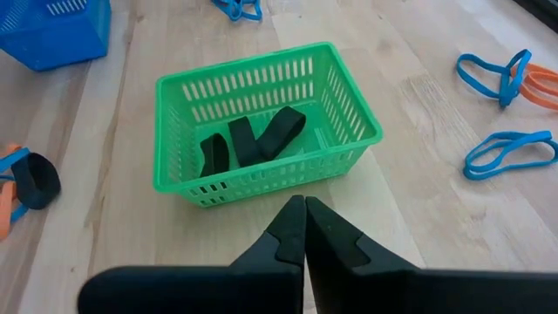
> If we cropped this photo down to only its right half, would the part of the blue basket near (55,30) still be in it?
no
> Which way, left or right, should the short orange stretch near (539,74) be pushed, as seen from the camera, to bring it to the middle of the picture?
left
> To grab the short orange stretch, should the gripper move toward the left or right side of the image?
right
